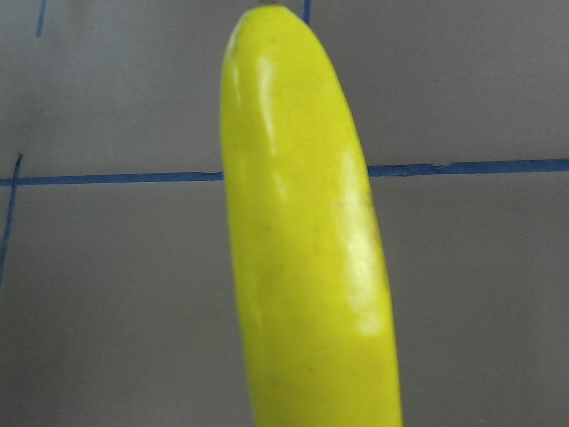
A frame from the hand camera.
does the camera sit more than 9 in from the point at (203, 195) Yes
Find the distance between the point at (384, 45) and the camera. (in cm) I'd say 43.0 cm.
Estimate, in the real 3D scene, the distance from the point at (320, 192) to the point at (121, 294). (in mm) ~433 mm
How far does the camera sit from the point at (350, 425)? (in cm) Roughly 10.8 cm.
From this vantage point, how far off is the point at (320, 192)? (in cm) 11.4 cm from the camera.
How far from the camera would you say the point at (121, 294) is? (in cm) The depth is 49.5 cm.
